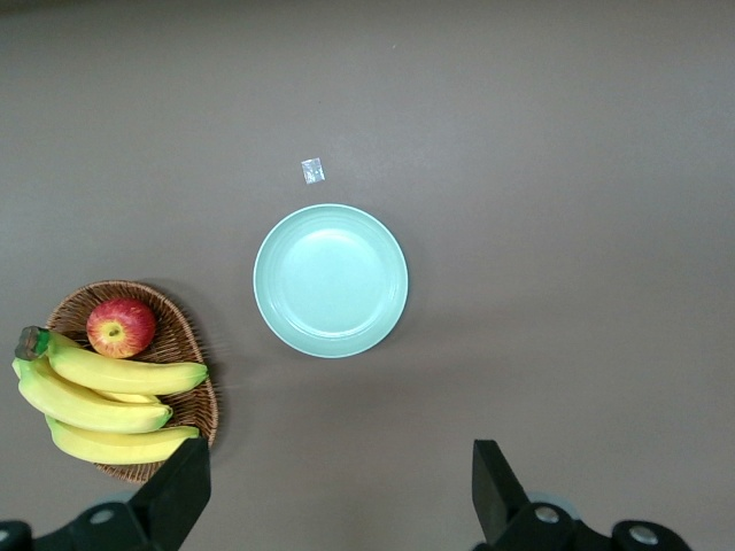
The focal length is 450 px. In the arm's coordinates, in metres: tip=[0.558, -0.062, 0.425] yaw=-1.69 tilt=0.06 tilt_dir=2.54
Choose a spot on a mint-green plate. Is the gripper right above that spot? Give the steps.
Mint-green plate: at (330, 274)
Going straight down, the gripper lands at: (372, 283)
Offset right in the picture ≈ -0.055 m
Offset up in the picture ≈ 0.013 m
Picture right, in the arm's axes = (cos(yaw), sin(yaw)) = (cos(-1.69), sin(-1.69)) = (-0.119, -0.993)
Picture up, in the arm's axes = (-sin(yaw), cos(yaw)) = (0.993, -0.119)
Move = offset right × picture right + offset up × picture up = -0.055 × (-0.119, -0.993) + 0.013 × (0.993, -0.119) = (0.019, 0.053) m
New position = tip + move = (0.558, -0.062) + (0.019, 0.053) = (0.577, -0.009) m
Distance to move = √(0.019² + 0.053²) = 0.056 m
Lined up (within 0.02 m)? 0.056 ≥ 0.02, so no
